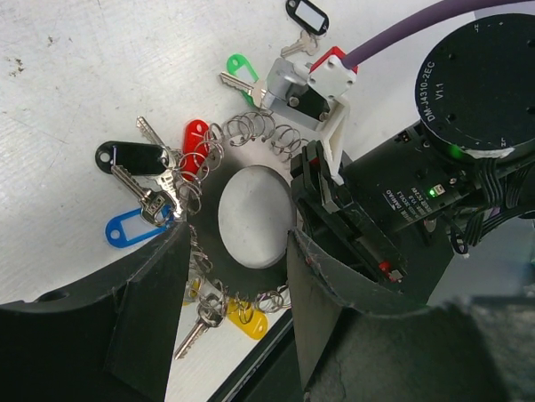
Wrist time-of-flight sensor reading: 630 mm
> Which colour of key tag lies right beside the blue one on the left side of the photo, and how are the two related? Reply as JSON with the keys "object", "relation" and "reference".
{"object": "black key tag", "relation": "next to", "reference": "blue key tag"}
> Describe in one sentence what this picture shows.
A close-up view past dark gripper fingers shows keys with colourful plastic tags on coiled metal rings around a dark ring-shaped object on a pale surface, with another robot arm's black motor at the right.
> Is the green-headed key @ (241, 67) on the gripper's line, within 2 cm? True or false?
false
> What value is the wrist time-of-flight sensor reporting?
630 mm
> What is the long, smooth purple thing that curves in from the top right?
A cable
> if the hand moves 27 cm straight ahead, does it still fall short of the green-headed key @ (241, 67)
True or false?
false
